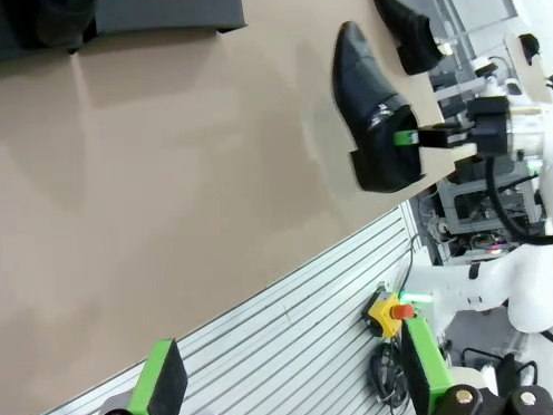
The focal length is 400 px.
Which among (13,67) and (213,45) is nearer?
(13,67)

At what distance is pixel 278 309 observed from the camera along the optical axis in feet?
2.40

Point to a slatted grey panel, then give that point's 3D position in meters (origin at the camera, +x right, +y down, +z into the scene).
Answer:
(297, 328), at (0.039, 0.232, 0.753)

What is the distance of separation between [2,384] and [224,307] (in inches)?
11.20

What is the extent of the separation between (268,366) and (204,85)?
0.49 metres

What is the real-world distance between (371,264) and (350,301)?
0.12m

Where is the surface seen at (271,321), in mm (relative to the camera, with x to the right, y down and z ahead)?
(-10, 207, 716)

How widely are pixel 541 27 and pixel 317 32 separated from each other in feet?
10.70

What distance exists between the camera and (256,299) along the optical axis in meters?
0.70

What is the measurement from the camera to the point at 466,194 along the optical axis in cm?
266.8

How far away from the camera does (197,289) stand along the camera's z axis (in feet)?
1.57

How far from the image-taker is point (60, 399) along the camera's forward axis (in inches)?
13.58

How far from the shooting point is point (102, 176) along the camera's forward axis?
421 millimetres

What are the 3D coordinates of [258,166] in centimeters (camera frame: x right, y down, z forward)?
(-2.6, -5.7, 57.0)

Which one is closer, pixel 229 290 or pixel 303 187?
pixel 229 290

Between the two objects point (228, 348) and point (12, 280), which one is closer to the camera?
point (12, 280)

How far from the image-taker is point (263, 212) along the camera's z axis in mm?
565

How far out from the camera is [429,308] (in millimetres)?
919
